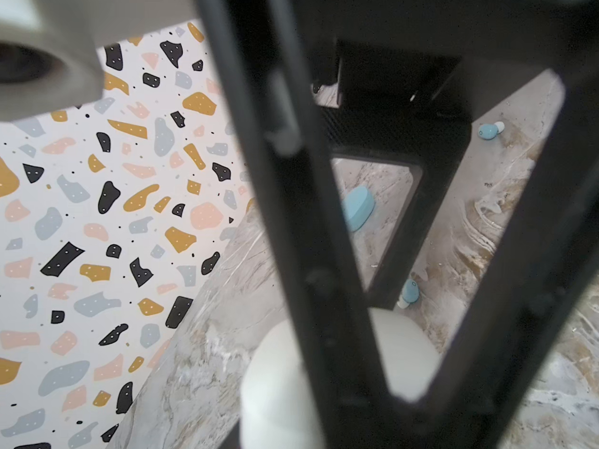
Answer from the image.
**Give me the depth of the spot at pixel x=25, y=310. Give it in cm.**
I'd estimate 51.9 cm.

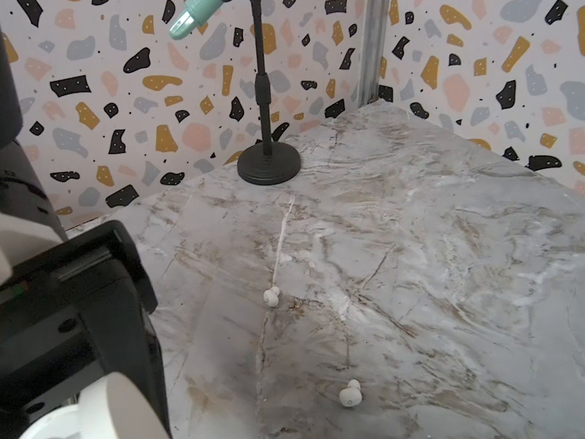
**Give me the depth of the microphone stand located at x=268, y=161. Give it in cm.**
I'd estimate 65.0 cm.

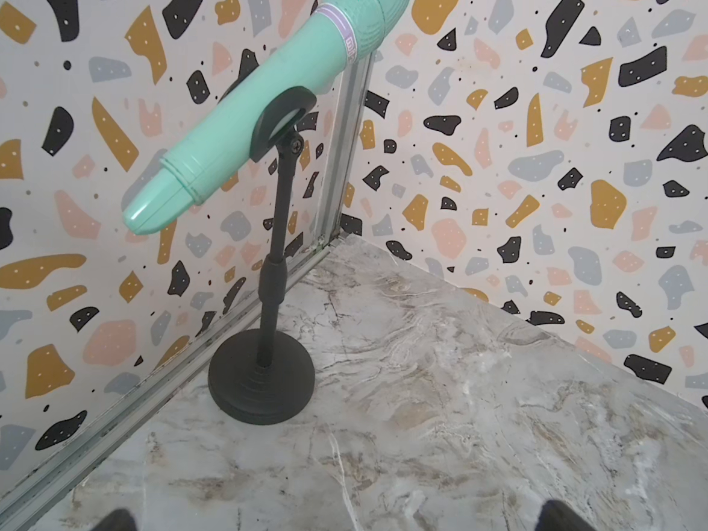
**Give me the depth of the microphone stand located at x=261, y=383. Give it in cm.**
I'd estimate 40.5 cm.

